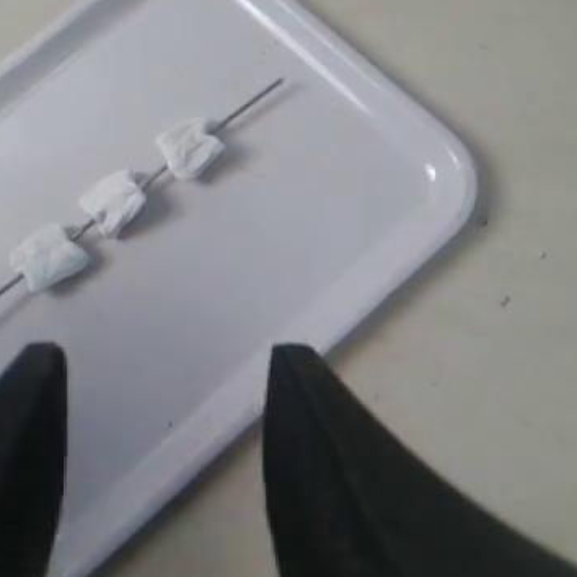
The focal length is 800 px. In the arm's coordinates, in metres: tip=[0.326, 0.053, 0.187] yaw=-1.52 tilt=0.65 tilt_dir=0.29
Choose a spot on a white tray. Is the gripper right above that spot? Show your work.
White tray: pixel (339, 188)
Where the gripper would land: (249, 410)
Offset right in the image ≈ 0.038 m
Offset up in the image ≈ 0.091 m
Image right, in the arm's axes = (cos(yaw), sin(yaw)) = (cos(-1.52), sin(-1.52)) = (0.051, -0.999)
Image up, in the arm's axes = (-sin(yaw), cos(yaw)) = (0.999, 0.051)
Move = offset right × image right + offset up × image up = 0.038 × (0.051, -0.999) + 0.091 × (0.999, 0.051) = (0.093, -0.033) m
Target = tip + move = (0.326, 0.053) + (0.093, -0.033) = (0.419, 0.020) m
Length of the move = √(0.093² + (-0.033)²) = 0.099 m
Lined up (within 0.02 m)? 0.099 ≥ 0.02, so no
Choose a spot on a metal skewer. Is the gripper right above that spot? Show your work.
Metal skewer: pixel (82, 230)
Where the gripper would land: (249, 410)
Offset right in the image ≈ -0.072 m
Offset up in the image ≈ 0.074 m
Image right, in the arm's axes = (cos(yaw), sin(yaw)) = (cos(-1.52), sin(-1.52)) = (0.051, -0.999)
Image up, in the arm's axes = (-sin(yaw), cos(yaw)) = (0.999, 0.051)
Move = offset right × image right + offset up × image up = -0.072 × (0.051, -0.999) + 0.074 × (0.999, 0.051) = (0.070, 0.076) m
Target = tip + move = (0.326, 0.053) + (0.070, 0.076) = (0.396, 0.129) m
Length of the move = √(0.070² + 0.076²) = 0.103 m
Lined up (within 0.02 m)? 0.103 ≥ 0.02, so no
